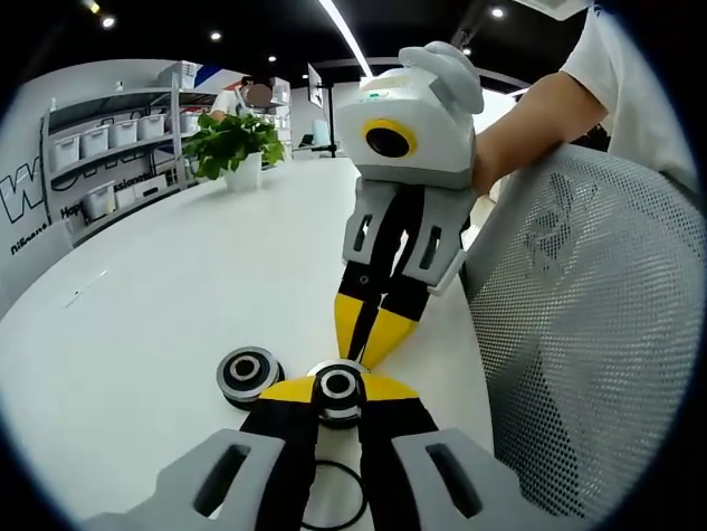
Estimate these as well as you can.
> If I'm looking through this camera, how far away is the point at (x=266, y=140)? Report lengths in centimetres.
66.4 centimeters.
> Camera-to-point at (x=223, y=414) range? Report lengths in centimetres.
11.1 centimeters.
> Work out how far the point at (x=499, y=256) is from the camera's viewpoint. Report lengths in centimetres.
21.3 centimeters.
> How far is the point at (x=391, y=372) to the point at (x=266, y=140)? Report lengths in centimetres.
77.6 centimeters.
> What is the distance between the point at (x=404, y=275) and the point at (x=468, y=119), measured point to point? Report lengths in centimetres.
10.1 centimeters.
